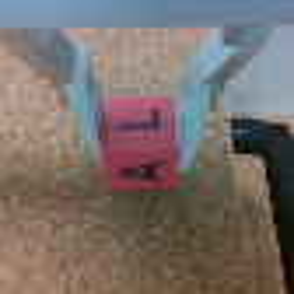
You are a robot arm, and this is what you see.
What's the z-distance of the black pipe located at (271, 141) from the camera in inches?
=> 12.4
